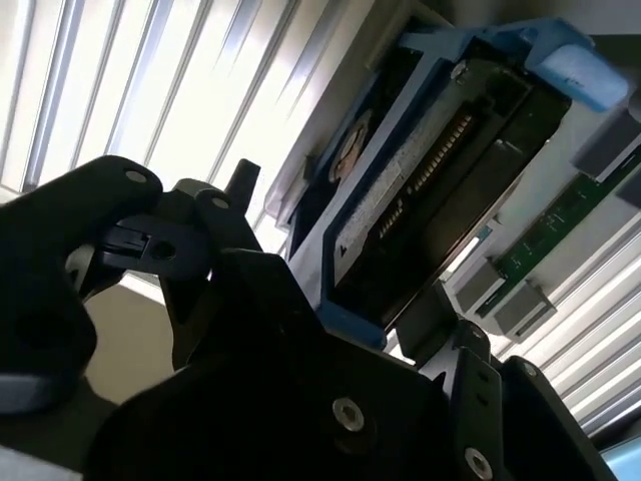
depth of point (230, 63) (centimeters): 22
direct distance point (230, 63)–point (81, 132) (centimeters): 10
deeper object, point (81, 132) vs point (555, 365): point (555, 365)
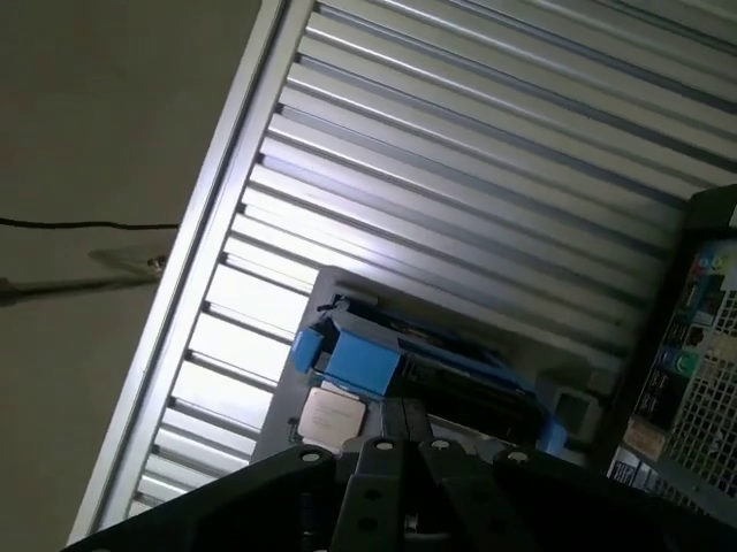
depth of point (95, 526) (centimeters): 35
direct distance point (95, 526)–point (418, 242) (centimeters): 33
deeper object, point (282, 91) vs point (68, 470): point (68, 470)
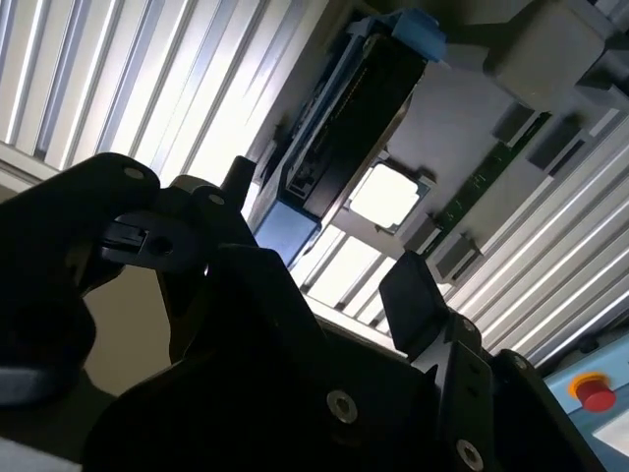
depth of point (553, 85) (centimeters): 14
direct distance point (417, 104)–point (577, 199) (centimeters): 16
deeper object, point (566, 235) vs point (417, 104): point (566, 235)
